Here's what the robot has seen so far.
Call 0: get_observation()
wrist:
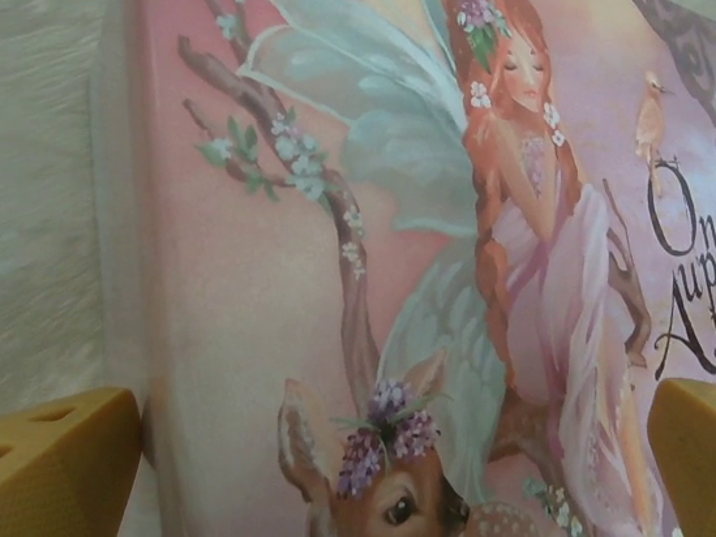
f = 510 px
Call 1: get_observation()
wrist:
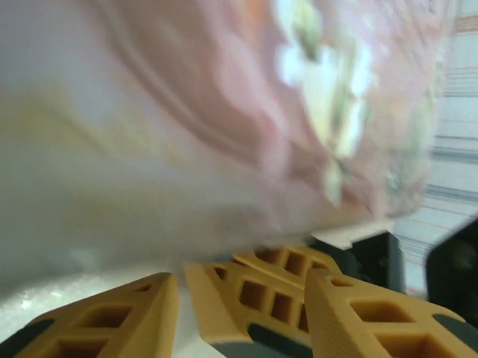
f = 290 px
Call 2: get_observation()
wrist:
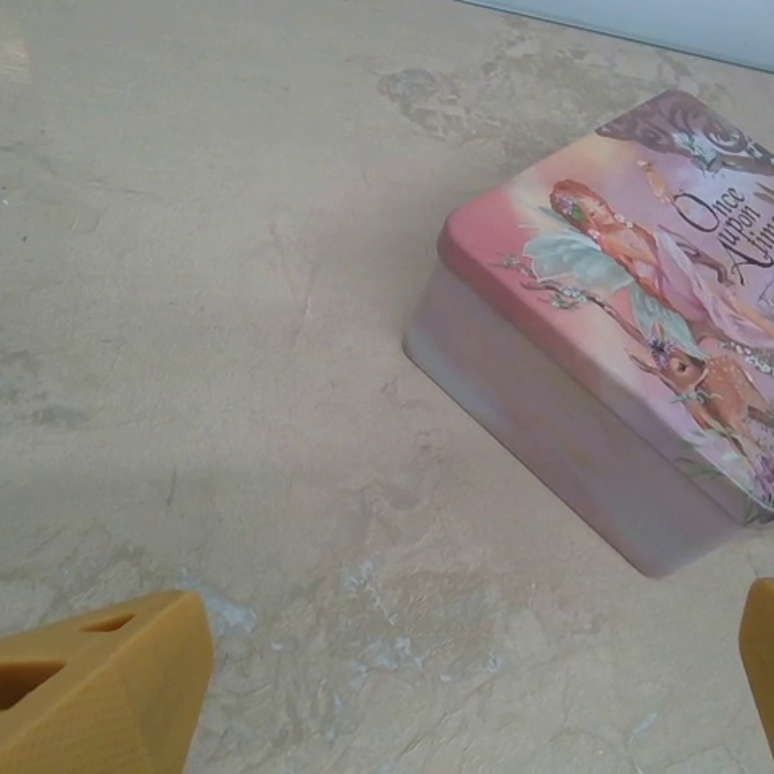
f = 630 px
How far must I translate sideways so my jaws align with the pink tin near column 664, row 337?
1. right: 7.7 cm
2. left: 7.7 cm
1.
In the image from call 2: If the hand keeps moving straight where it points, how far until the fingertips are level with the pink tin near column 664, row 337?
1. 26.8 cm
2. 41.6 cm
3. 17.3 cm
3.
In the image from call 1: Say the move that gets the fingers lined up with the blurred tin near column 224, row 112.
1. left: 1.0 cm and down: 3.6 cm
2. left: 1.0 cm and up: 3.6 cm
2.
